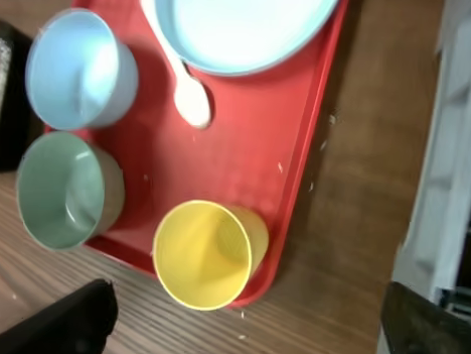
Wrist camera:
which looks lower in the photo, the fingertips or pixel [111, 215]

In the photo, the fingertips appear lower than pixel [111, 215].

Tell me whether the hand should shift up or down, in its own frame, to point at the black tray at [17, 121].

Move the gripper down.

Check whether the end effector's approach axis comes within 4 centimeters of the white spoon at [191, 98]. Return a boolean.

False

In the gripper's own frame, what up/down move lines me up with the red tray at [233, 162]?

Move the gripper 4.5 centimeters down.

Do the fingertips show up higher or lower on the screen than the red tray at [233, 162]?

In the 2D image, the fingertips appear lower than the red tray at [233, 162].

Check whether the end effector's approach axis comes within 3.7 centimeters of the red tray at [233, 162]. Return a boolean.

False

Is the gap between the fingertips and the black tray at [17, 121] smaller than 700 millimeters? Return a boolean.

True

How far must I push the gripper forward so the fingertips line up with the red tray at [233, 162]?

21.5 centimeters or so.

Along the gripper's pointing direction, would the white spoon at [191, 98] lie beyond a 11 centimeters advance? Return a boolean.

True

